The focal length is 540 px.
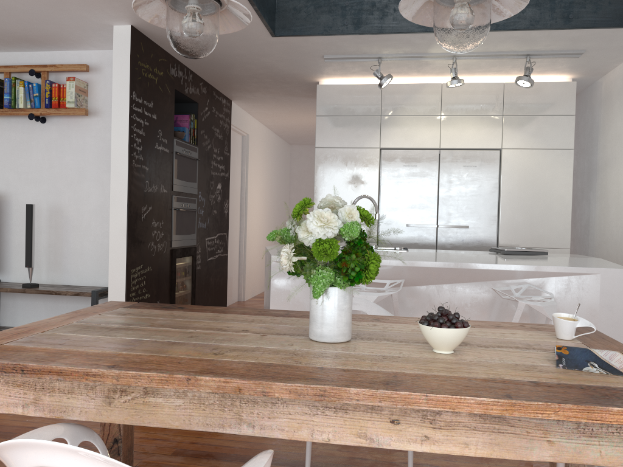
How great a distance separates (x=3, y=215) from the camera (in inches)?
187

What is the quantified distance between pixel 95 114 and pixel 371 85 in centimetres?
253

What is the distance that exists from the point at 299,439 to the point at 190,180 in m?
4.22

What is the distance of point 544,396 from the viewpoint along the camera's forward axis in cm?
115

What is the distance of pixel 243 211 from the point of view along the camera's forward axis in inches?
285

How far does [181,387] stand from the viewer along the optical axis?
1.23m

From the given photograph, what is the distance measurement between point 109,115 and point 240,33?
1.38 m

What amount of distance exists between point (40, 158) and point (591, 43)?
15.1 feet

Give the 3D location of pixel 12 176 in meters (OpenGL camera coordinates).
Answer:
(-2.63, 0.50, -4.74)

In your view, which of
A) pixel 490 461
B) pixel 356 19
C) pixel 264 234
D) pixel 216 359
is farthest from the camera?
pixel 264 234

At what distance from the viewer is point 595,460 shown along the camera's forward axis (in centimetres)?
115

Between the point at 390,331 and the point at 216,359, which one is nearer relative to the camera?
the point at 216,359

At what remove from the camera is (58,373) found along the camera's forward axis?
4.19 feet

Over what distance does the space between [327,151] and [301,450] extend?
3.29 m

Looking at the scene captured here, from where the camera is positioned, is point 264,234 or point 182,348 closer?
point 182,348

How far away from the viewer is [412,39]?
13.5ft

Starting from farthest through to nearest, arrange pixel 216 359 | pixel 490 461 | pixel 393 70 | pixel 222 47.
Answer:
pixel 393 70 > pixel 222 47 > pixel 490 461 > pixel 216 359

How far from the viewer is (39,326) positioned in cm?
173

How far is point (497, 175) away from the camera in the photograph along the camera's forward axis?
199 inches

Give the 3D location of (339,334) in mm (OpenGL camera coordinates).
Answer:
(84, -298, -1599)

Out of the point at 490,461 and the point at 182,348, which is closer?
the point at 182,348

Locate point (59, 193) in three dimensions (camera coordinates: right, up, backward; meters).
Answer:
(-2.19, 0.35, -4.68)

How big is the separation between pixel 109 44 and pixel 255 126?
10.5 ft
